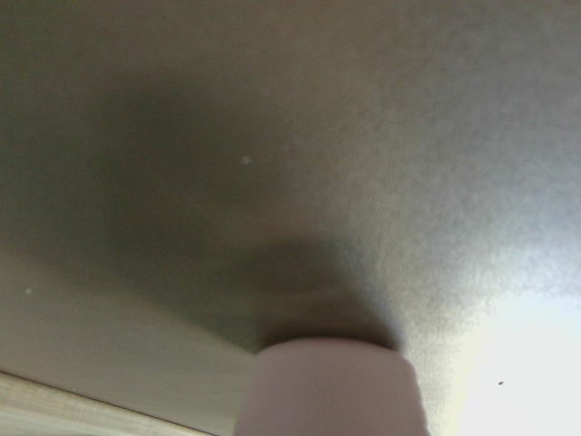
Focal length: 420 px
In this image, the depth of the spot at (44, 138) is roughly 6.6 cm.
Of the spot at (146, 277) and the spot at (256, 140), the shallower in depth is the spot at (256, 140).
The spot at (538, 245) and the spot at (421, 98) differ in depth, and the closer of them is the spot at (421, 98).
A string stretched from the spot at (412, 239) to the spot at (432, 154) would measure 2.4 cm.
